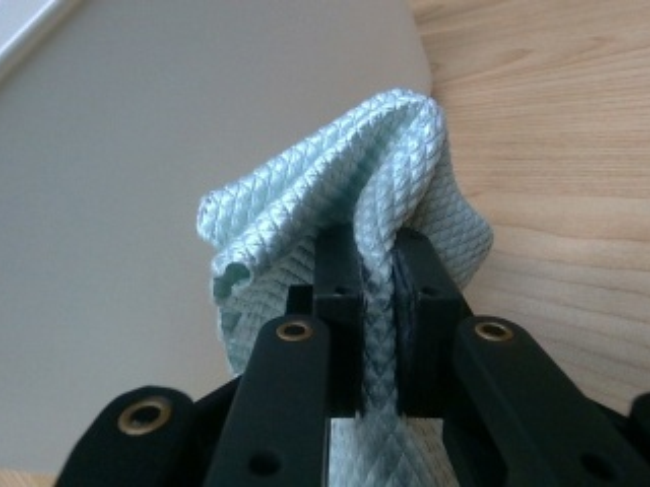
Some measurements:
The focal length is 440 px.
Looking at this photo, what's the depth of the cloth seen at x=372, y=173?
Close to 10.2 cm.

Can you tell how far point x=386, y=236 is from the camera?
About 9.7 cm from the camera.

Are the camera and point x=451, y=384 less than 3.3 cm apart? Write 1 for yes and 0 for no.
0

